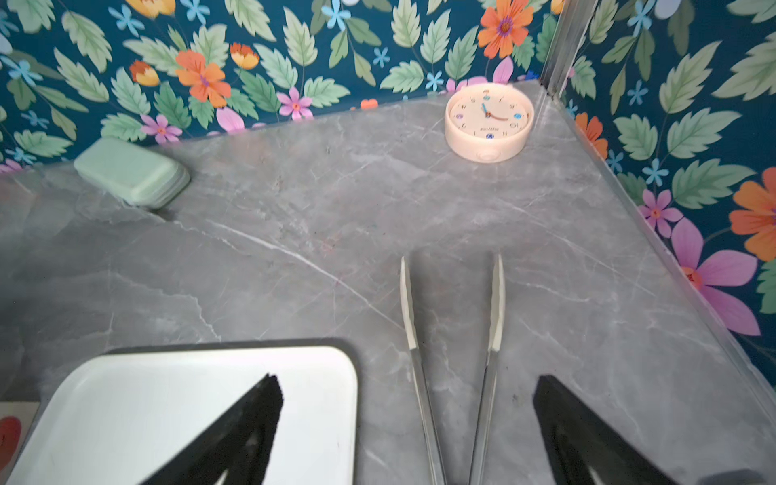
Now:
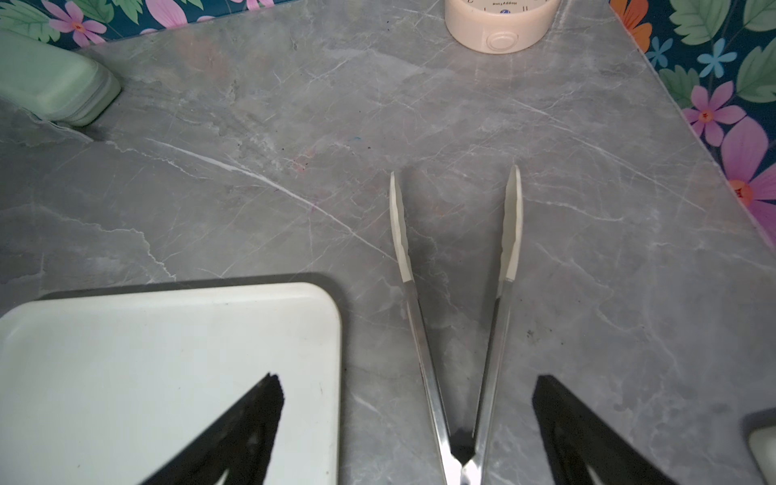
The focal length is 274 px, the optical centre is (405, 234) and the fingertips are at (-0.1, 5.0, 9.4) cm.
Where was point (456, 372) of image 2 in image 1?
[453, 431]
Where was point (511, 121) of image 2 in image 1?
[497, 216]
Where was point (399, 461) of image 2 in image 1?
out of view
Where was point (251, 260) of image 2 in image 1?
[284, 325]
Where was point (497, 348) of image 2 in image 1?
[486, 408]
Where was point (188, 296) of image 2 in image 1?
[230, 354]
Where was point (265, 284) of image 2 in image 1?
[295, 346]
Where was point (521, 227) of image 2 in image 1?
[503, 305]
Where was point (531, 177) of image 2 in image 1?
[513, 262]
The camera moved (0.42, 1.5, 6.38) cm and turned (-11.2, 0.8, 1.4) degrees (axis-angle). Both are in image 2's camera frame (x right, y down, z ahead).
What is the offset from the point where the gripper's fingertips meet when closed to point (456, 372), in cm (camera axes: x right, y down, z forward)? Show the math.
Same point in image 1: (453, 431)
Lens distortion: small, but non-square pixels can throw off triangulation
Depth by eye ≈ 20.2 cm
Right of the camera ≈ 3.8 cm
Down from the camera ≈ 9.5 cm
Offset = (right, down, depth) − fingertips = (3.8, 9.5, 20.2) − (-0.1, 5.0, 9.4) = (3.9, 4.5, 10.8) cm
Between the fingers? no
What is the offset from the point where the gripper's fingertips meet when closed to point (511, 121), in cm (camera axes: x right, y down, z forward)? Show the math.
Same point in image 1: (497, 216)
Lens distortion: small, but non-square pixels can throw off triangulation
Depth by eye ≈ 27.3 cm
Right of the camera ≈ 10.5 cm
Down from the camera ≈ -10.6 cm
Offset = (right, down, depth) − fingertips = (10.5, -10.6, 27.3) − (-0.1, 5.0, 9.4) = (10.6, -15.6, 17.9) cm
Between the fingers? no
